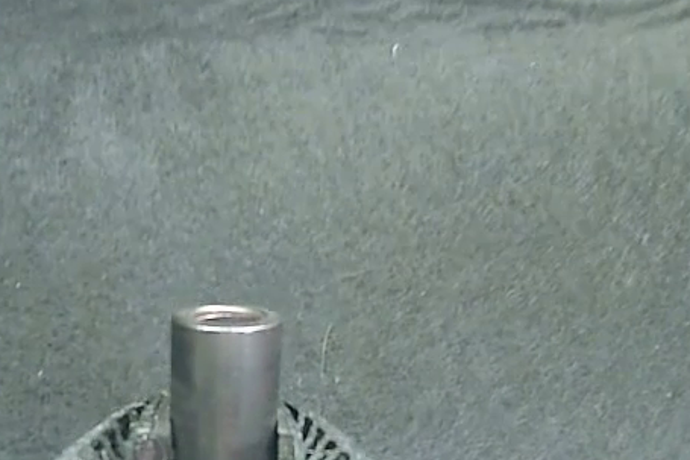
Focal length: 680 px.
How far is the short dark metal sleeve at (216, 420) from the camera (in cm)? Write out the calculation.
Real size ≈ 1.8 cm
Edges: (171, 419), (275, 422)
Size in the image = √((275 - 171)² + (422 - 419)²) = 104 px
Depth = focal length × real size / size in the image = 680 × 1.8 / 104 = 11.8 cm
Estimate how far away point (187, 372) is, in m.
0.116
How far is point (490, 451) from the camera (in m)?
0.177
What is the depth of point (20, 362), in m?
0.148
